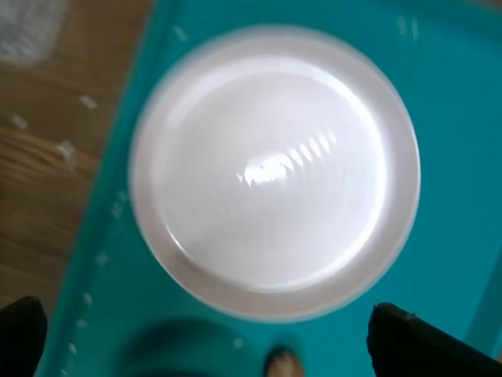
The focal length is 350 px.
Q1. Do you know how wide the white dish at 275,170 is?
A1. 8 inches

